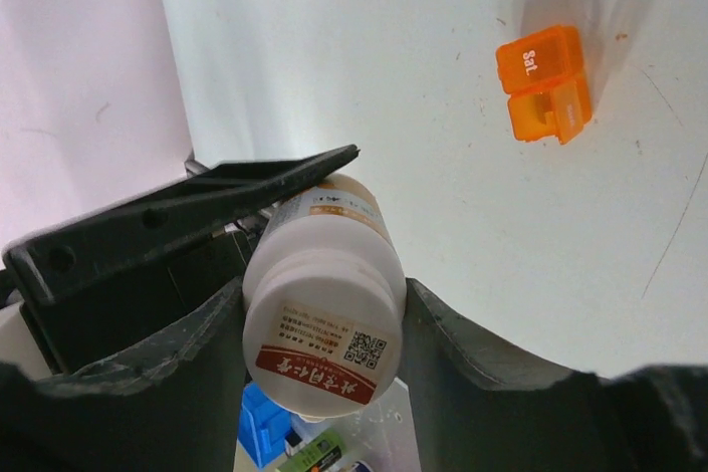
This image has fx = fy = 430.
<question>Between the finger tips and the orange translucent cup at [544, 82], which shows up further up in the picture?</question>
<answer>the orange translucent cup at [544, 82]</answer>
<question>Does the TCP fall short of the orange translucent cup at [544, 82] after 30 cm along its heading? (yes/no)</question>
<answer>no</answer>
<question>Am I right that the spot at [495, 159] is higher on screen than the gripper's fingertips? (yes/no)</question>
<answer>yes</answer>
